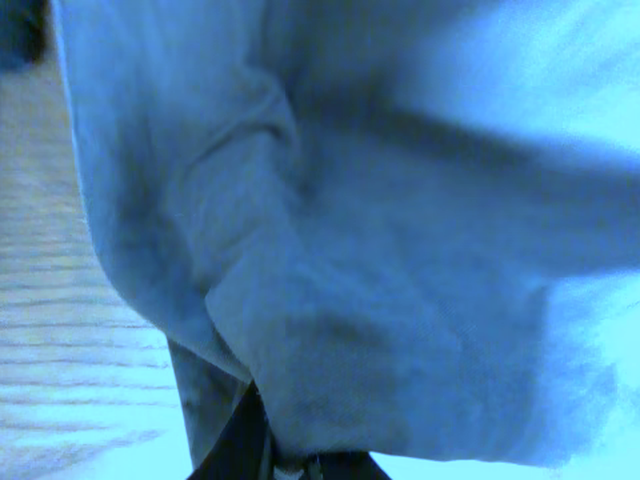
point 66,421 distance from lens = 0.15 m
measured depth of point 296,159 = 0.13 m
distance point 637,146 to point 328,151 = 0.09 m
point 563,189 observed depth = 0.14 m
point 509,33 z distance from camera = 0.12 m
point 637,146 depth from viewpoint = 0.14 m
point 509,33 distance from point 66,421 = 0.19 m
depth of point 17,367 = 0.14 m
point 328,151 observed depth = 0.13 m
